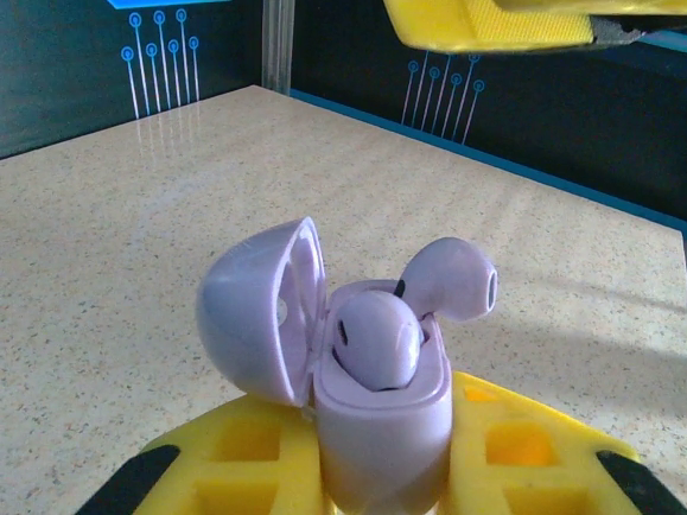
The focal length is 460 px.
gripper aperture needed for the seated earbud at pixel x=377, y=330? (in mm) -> 12mm
